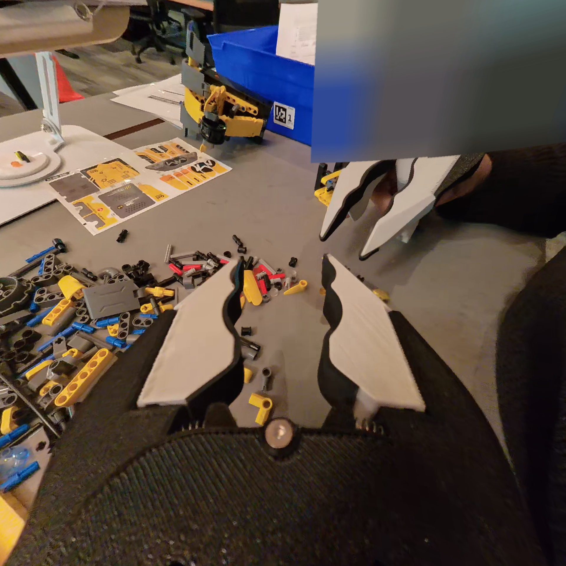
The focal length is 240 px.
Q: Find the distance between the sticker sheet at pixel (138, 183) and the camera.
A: 11.8 in
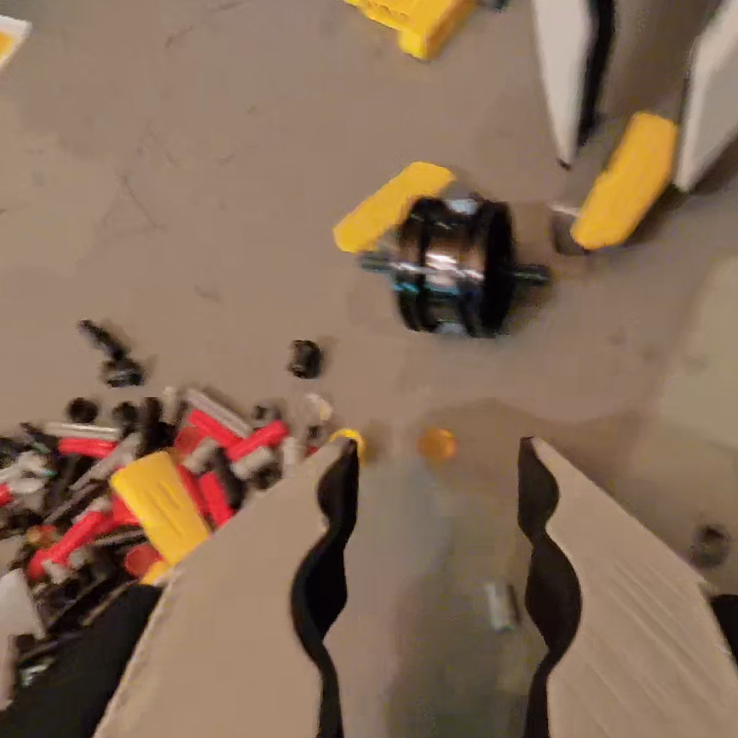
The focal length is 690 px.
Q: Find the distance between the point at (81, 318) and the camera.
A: 8.7 in
